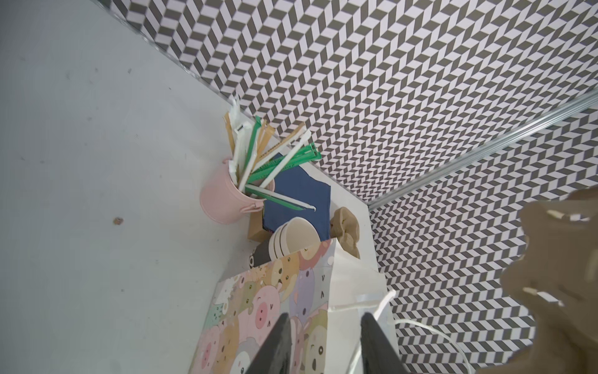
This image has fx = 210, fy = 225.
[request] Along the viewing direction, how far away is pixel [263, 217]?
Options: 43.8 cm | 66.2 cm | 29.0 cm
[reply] 43.8 cm
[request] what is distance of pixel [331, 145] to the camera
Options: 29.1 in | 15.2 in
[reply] 29.1 in
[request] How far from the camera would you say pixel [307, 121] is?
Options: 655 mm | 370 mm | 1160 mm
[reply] 655 mm
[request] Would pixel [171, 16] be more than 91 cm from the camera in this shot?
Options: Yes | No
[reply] No
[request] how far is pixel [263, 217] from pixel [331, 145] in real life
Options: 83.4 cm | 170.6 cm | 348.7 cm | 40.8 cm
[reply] 40.8 cm
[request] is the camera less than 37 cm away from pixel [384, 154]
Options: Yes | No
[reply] No
